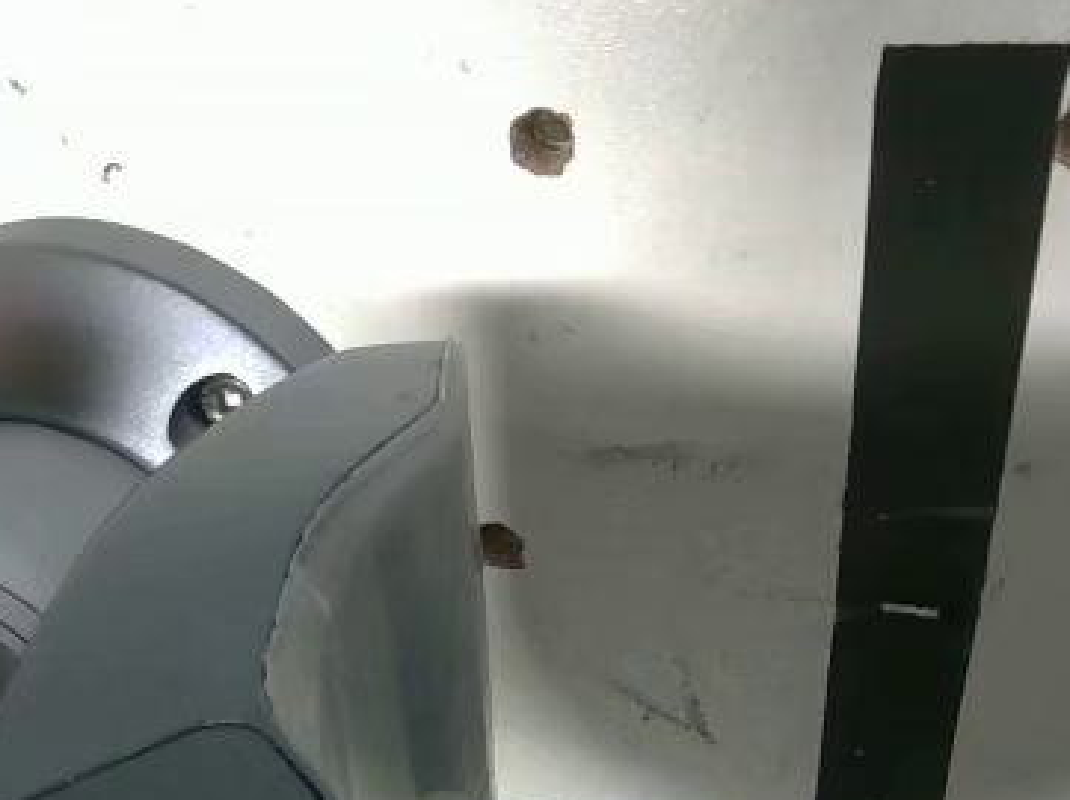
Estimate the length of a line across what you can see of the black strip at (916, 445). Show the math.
Actual size ≈ 2.0 cm
Endpoints: (851, 435), (1003, 460)
Size in pixels = √((1003 - 851)² + (460 - 435)²) = 154 px
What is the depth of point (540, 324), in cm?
16.3
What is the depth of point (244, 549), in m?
0.09
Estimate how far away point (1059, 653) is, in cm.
16.8
